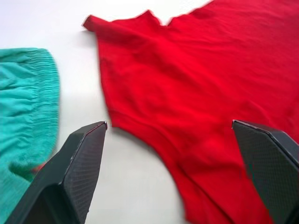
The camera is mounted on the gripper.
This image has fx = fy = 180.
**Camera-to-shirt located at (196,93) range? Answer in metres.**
0.234 m

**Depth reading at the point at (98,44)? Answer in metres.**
0.287 m

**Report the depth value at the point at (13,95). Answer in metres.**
0.211 m

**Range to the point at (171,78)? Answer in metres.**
0.249 m

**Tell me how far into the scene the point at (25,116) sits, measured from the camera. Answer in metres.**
0.200 m

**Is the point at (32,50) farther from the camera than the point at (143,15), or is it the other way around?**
the point at (143,15)

